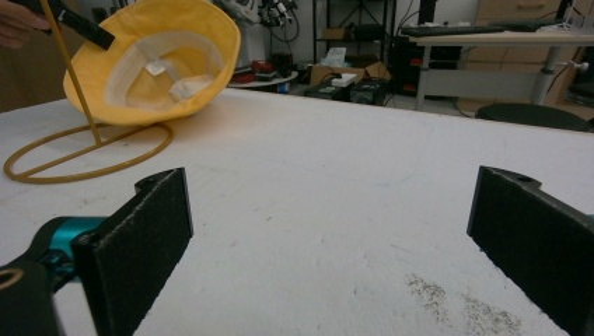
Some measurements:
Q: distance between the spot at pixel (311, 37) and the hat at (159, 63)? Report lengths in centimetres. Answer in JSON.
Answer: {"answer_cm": 283.7}
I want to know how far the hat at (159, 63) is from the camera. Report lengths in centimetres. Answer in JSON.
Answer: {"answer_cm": 45.0}
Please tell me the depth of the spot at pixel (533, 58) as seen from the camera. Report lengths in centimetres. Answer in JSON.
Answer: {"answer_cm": 200.7}
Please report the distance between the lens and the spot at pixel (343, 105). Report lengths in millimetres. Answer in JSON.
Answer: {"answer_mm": 441}
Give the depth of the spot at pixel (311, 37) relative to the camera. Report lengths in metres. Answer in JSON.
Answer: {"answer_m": 3.021}
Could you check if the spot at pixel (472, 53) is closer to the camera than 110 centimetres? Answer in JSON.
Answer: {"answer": false}
